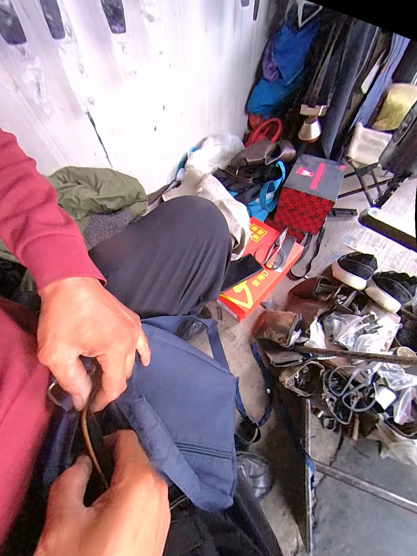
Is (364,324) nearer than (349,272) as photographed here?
Yes

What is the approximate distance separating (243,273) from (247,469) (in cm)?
47.2

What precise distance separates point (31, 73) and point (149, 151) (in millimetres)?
416

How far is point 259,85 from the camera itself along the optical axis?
746mm

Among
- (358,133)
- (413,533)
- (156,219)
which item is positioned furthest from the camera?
(358,133)

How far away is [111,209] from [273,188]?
49.0 centimetres

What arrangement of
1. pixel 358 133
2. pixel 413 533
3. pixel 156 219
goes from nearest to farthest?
pixel 156 219 < pixel 413 533 < pixel 358 133

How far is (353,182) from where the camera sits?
0.720 meters

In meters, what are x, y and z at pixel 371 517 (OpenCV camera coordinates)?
(0.344, 0.504, 0.424)

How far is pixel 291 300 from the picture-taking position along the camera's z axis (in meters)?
0.674

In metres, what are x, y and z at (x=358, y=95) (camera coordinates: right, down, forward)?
(0.449, -0.546, 0.602)

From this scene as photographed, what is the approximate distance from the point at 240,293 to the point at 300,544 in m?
0.554

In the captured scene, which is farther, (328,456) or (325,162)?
(325,162)

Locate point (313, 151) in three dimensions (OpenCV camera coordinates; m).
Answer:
(0.377, -0.453, 0.721)

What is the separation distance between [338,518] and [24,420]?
647 mm

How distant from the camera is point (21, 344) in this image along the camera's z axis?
0.189 m

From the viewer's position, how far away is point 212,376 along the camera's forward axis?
13.71 inches

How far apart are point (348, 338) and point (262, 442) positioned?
1.135 feet

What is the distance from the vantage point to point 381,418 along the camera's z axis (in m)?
0.451

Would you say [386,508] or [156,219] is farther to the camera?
[386,508]

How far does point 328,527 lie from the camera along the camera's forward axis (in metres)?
0.433

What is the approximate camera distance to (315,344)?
0.513 meters

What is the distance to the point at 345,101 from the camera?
1.958 ft
